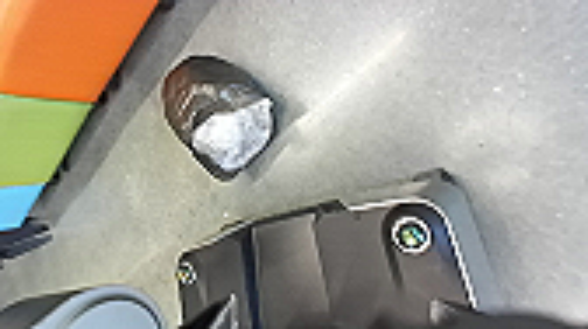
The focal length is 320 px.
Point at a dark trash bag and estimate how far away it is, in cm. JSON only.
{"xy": [218, 103], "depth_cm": 81.6}
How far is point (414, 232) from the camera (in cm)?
47.2
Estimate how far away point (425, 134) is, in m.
0.74
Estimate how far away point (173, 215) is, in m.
1.21
